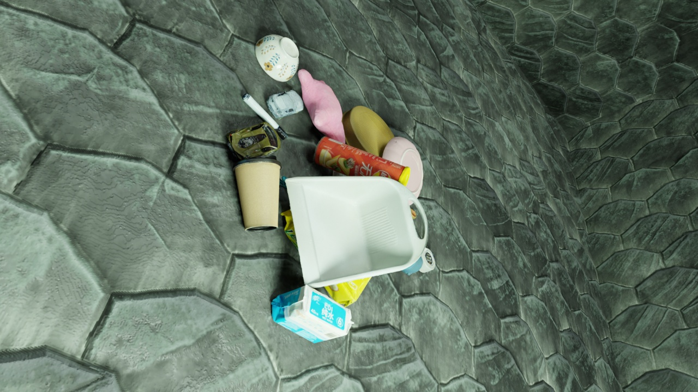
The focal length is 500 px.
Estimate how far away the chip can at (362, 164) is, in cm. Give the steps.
Edge pixels: (316, 148), (407, 182)
True size across the line of sight ≈ 22.2 cm
Size in the image = √((407 - 316)² + (182 - 148)²) = 97 px
Distance = focal length · true size / size in the image = 500 · 22.2 / 97 = 114.4 cm
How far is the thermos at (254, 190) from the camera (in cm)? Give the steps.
Edge pixels: (256, 157), (260, 230)
True size across the line of sight ≈ 13.7 cm
Size in the image = √((260 - 256)² + (230 - 157)²) = 73 px
Distance = focal length · true size / size in the image = 500 · 13.7 / 73 = 93.8 cm
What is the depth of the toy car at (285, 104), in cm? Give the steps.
Edge pixels: (268, 109), (301, 98)
True size across the line of sight ≈ 8.0 cm
Size in the image = √((301 - 268)² + (109 - 98)²) = 35 px
Distance = focal length · true size / size in the image = 500 · 8.0 / 35 = 114.3 cm
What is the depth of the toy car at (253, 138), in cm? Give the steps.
Edge pixels: (230, 150), (279, 135)
True size across the line of sight ≈ 10.5 cm
Size in the image = √((279 - 230)² + (150 - 135)²) = 51 px
Distance = focal length · true size / size in the image = 500 · 10.5 / 51 = 102.9 cm
